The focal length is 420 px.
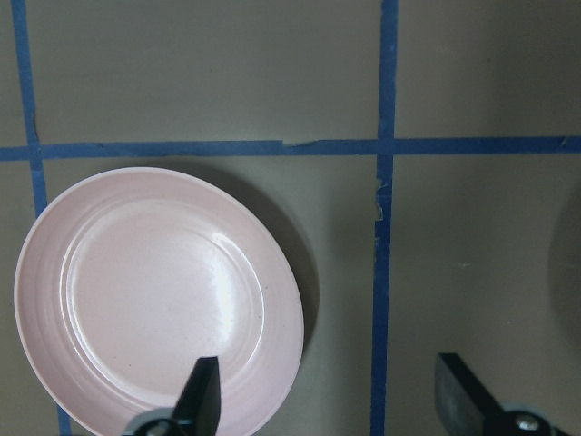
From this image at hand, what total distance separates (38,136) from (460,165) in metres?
0.28

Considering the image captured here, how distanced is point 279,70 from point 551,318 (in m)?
0.23

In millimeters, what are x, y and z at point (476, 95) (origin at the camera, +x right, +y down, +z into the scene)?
(107, -73, 247)

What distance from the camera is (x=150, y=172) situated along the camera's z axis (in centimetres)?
26.0

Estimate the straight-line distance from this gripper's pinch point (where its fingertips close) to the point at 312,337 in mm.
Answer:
131

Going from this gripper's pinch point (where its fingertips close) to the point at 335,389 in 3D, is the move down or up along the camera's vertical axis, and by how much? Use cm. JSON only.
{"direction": "down", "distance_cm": 6.0}

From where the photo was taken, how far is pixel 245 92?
0.877 feet

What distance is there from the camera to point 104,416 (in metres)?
0.31

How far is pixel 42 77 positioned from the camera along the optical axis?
0.29 meters

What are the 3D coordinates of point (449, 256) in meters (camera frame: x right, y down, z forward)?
(0.099, 0.023, 0.265)

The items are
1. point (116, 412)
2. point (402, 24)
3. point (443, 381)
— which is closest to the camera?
point (443, 381)

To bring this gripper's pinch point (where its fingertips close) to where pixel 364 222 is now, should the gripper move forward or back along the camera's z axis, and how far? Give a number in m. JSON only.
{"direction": "forward", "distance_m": 0.109}

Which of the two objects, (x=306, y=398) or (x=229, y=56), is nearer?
(x=229, y=56)

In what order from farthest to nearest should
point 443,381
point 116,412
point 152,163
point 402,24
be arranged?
point 116,412, point 152,163, point 402,24, point 443,381

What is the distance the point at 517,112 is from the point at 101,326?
1.024 ft

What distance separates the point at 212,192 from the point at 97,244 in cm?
9.9

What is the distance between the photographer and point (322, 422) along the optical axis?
0.30 m

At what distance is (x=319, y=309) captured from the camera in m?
0.28

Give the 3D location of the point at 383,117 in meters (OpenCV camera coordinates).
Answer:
(0.055, -0.062, 0.257)

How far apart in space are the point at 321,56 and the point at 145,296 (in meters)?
0.20

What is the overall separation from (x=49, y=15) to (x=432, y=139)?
0.26m

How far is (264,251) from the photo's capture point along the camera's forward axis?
0.894ft

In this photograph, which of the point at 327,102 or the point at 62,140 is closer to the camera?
the point at 327,102

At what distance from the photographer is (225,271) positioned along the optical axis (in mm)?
287

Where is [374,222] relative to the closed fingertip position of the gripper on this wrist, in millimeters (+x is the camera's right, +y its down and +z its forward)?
(40, -55, 108)

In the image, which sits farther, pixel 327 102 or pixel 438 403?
pixel 327 102

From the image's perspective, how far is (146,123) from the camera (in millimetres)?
281
